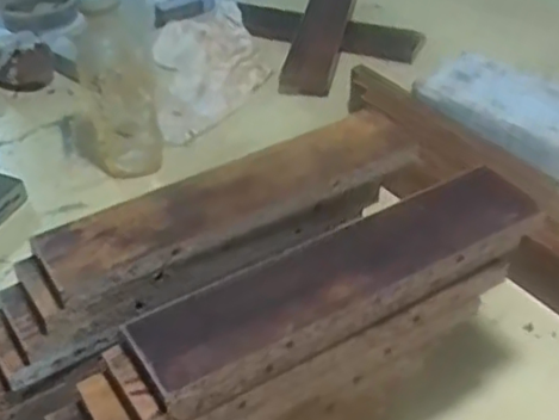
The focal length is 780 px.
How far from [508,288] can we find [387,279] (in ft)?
0.829

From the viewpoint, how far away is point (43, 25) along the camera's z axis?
3.688 ft

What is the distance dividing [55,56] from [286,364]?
67.3cm

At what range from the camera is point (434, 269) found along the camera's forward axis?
483 mm

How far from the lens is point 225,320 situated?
45.3cm

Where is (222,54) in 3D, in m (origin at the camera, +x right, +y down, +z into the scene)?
(-0.071, -0.193, 0.967)

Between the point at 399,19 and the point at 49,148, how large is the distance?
0.506m

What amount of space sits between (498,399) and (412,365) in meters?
0.121

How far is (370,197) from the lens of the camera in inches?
23.05

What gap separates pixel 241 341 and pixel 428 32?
710mm

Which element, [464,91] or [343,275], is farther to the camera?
[464,91]

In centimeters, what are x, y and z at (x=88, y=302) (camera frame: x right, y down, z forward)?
(-12.0, 5.8, 48.6)

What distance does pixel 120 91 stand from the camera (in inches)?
29.73

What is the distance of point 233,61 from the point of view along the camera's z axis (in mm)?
967

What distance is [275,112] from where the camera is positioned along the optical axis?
36.76 inches

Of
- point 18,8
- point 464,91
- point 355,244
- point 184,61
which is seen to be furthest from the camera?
point 18,8

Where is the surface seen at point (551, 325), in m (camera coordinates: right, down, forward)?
(0.227, 0.096, 0.659)

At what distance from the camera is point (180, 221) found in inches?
20.68

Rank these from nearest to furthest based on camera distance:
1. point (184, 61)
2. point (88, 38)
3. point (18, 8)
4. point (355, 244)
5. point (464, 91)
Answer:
point (355, 244) < point (88, 38) < point (464, 91) < point (184, 61) < point (18, 8)

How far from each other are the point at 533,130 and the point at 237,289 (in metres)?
0.437

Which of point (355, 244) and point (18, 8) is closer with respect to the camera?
point (355, 244)

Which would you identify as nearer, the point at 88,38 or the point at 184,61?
the point at 88,38

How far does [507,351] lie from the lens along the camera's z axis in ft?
2.078
